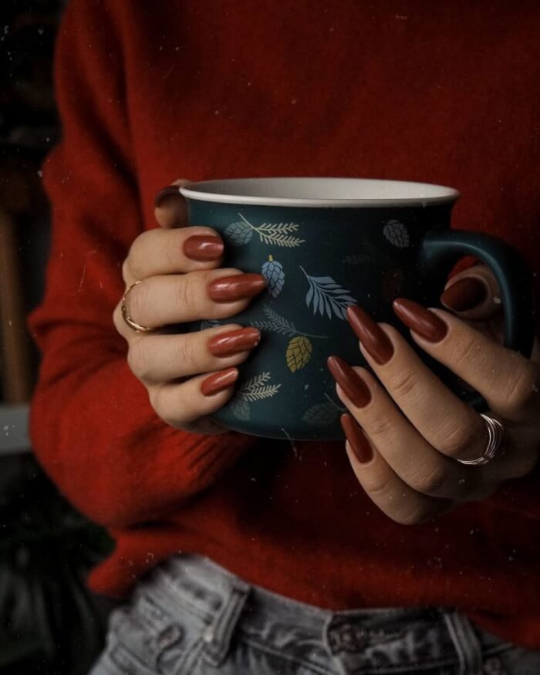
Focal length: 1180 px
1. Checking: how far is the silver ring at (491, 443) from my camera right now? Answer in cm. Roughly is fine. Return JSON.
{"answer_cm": 43}
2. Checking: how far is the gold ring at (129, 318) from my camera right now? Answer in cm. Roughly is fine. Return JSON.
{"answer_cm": 44}
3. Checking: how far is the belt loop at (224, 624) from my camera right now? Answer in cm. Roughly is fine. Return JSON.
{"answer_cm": 52}
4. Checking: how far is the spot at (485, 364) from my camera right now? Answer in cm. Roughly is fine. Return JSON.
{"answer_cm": 40}
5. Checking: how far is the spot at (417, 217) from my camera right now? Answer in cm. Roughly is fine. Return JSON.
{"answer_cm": 37}
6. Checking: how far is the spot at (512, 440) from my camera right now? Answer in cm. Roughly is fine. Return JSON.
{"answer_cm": 45}
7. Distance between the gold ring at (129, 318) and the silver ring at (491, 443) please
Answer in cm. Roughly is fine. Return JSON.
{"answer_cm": 14}
